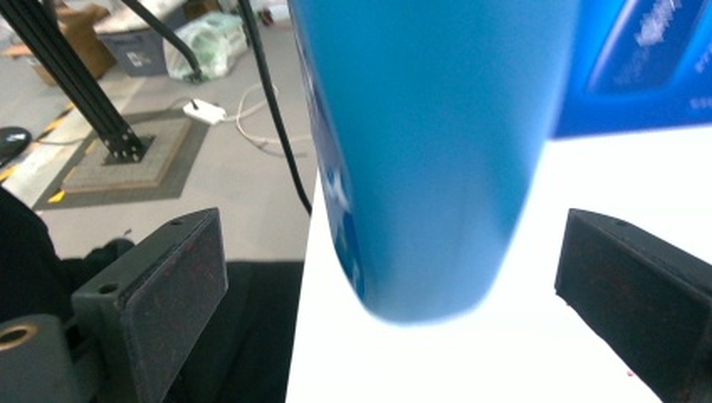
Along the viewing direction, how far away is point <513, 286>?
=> The depth is 24.7 cm.
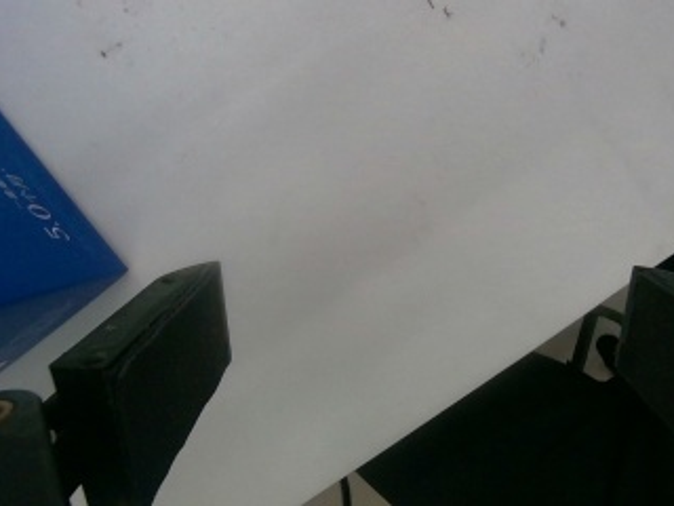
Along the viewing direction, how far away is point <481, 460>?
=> The depth is 33.0 cm.
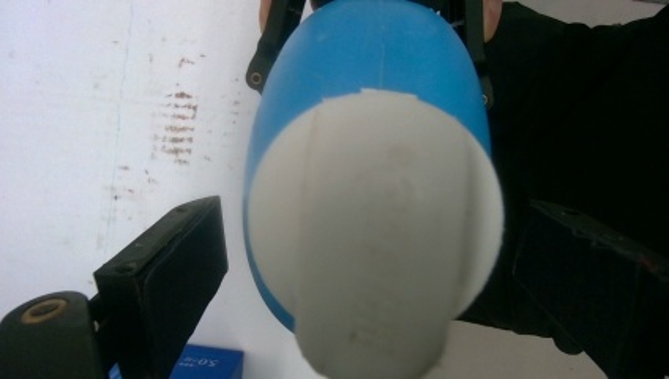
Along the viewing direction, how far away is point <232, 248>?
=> The depth is 35.4 cm.
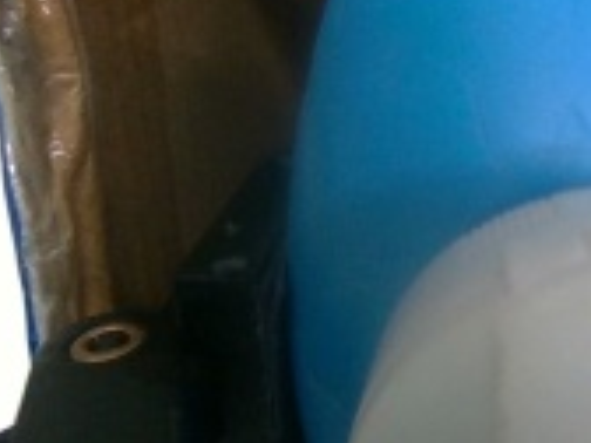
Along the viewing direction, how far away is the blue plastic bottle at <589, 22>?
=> The depth is 6.2 cm.
